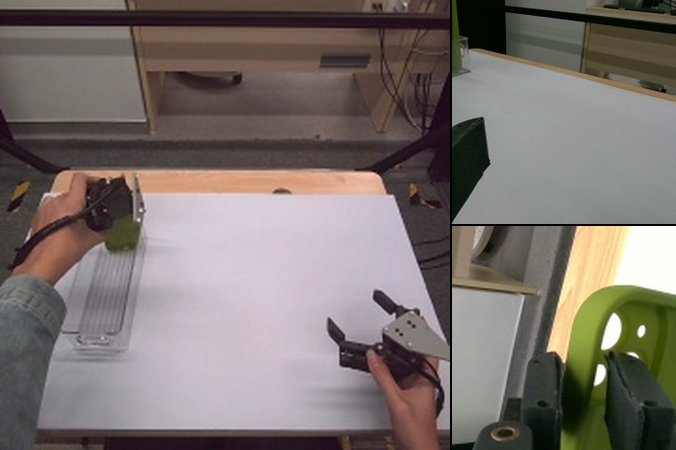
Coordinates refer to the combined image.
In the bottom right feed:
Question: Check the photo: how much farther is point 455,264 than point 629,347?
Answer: 1140 mm

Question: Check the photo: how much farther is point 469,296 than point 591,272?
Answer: 942 mm

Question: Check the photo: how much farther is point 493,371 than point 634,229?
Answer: 1192 mm

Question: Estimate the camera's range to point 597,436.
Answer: 106 mm

